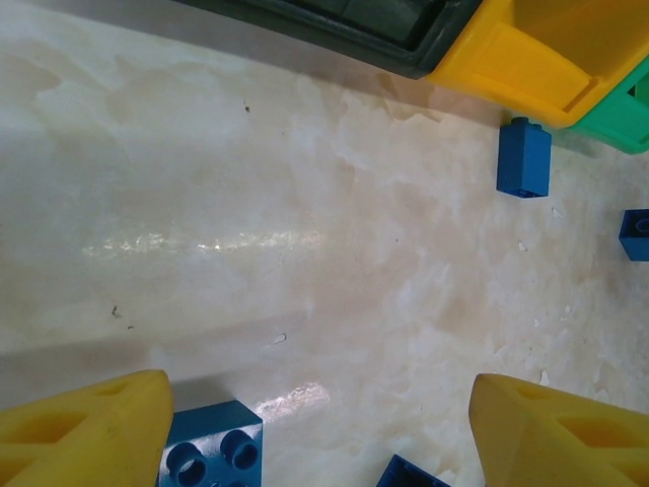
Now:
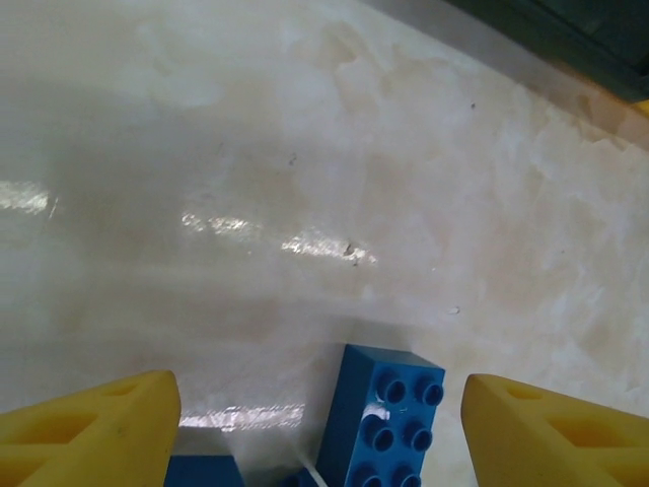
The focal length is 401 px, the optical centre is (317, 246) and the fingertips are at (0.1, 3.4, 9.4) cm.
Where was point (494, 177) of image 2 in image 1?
[294, 181]
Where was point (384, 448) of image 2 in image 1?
out of view
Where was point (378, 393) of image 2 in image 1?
[173, 479]
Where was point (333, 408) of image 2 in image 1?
out of view
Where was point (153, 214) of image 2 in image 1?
out of view
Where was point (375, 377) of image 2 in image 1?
[167, 462]
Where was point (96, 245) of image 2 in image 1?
out of view
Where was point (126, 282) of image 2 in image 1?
out of view
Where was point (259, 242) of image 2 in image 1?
out of view
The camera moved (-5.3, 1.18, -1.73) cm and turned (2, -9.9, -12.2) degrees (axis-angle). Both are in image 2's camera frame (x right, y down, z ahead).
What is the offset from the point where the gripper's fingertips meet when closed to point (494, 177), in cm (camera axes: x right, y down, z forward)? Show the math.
In image 1: (294, 181)
Lens distortion: small
With the camera's turn undone = (294, 181) rotated by (-2, 9.9, 12.2) degrees = (376, 199)
Parallax in x = 376 - 494 = -118 px
Pixels from centre = 376 - 317 = 59 px
Depth = (focal length · move right - pixels from centre · move ahead) / parallax = (401 · (-5.3) - 59 · (-1.73)) / (-118) = (-2125.3 - (-102.07)) / (-118) = -2023.23 / (-118) = 17.1 cm
Right of the camera = (x - centre x) · depth / focal length = (494 - 317) · 17.1 / 401 = 7.5 cm
Down from the camera = (y - centre y) · depth / focal length = (177 - 246) · 17.1 / 401 = -2.9 cm
From the fingertips = (right, down, depth) - fingertips = (7.5, -2.9, 17.1) - (0.1, 3.4, 9.4) = (7.4, -6.3, 7.7) cm
If I closed now, would that point be between the fingertips? no
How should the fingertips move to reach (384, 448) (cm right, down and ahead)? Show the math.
In image 1: out of view, so can't triangulate
Depth by eye ≈ 13.0 cm
Right of the camera = (x - centre x) · depth / focal length = (384 - 317) · 13.0 / 401 = 2.2 cm
Down from the camera = (y - centre y) · depth / focal length = (448 - 246) · 13.0 / 401 = 6.5 cm
From the fingertips = (right, down, depth) - fingertips = (2.2, 6.5, 13.0) - (0.1, 3.4, 9.4) = (2.1, 3.1, 3.6) cm
If I closed now, would that point be between the fingertips? no
